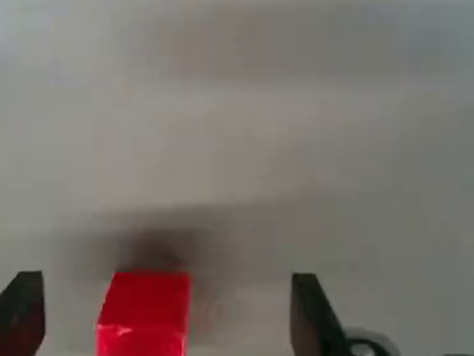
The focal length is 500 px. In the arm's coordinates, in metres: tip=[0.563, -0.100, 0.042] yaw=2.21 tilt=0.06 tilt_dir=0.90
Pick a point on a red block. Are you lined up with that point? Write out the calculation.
Red block: pixel (145, 342)
Spot straight below the gripper: (174, 240)
Offset right in the image: about -0.008 m
Offset up in the image: about -0.019 m
Image right, in the arm's axes = (cos(yaw), sin(yaw)) = (cos(2.21), sin(2.21)) = (-0.597, 0.803)
Image up, in the arm's axes = (-sin(yaw), cos(yaw)) = (-0.803, -0.597)
Move = offset right * image right + offset up * image up = -0.008 * (-0.597, 0.803) + (-0.019) * (-0.803, -0.597) = (0.020, 0.005) m
Target = tip + move = (0.563, -0.100) + (0.020, 0.005) = (0.583, -0.095) m
Length of the move = sqrt(0.020^2 + 0.005^2) = 0.021 m
Lined up (within 0.02 m)? 0.021 >= 0.02, so no
